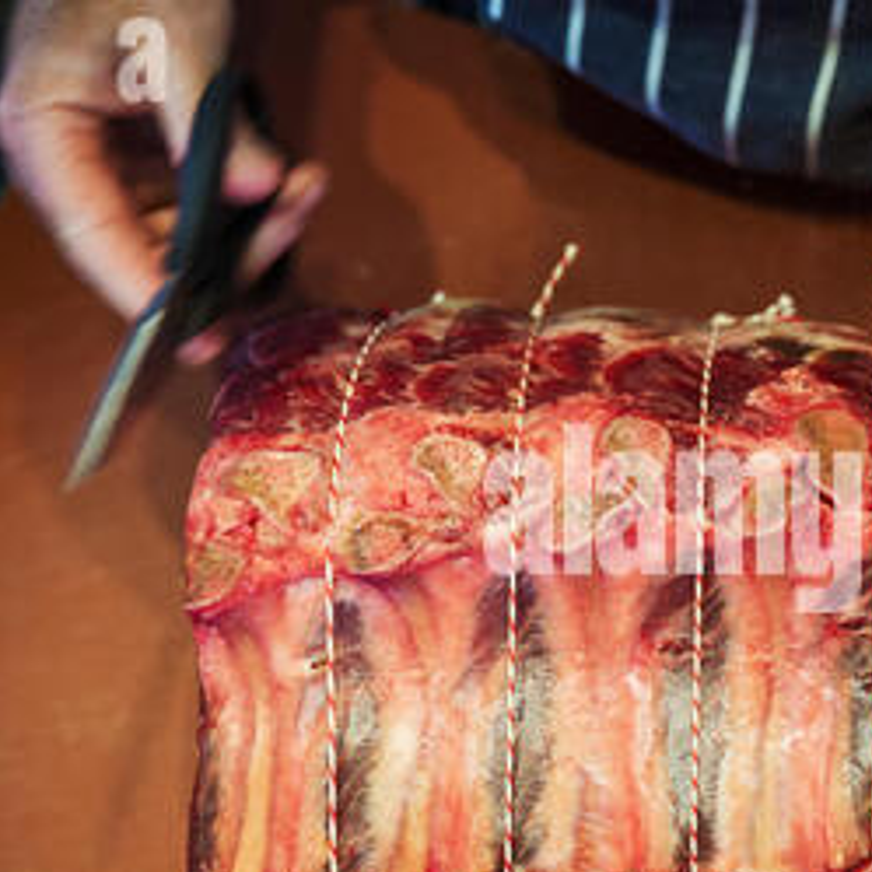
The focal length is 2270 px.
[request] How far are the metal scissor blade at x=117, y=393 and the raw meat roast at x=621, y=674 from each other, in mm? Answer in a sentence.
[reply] Measured point to point, the metal scissor blade at x=117, y=393 and the raw meat roast at x=621, y=674 are 179 mm apart.
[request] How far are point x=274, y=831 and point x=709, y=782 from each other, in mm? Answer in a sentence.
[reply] Measured point to point, point x=274, y=831 and point x=709, y=782 are 136 mm apart.
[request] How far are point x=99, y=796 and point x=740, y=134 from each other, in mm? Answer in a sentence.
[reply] Measured point to point, point x=99, y=796 and point x=740, y=134 are 349 mm apart.
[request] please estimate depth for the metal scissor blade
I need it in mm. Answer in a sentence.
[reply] The camera sees the metal scissor blade at a depth of 703 mm.
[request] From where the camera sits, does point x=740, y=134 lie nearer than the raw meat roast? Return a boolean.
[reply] False
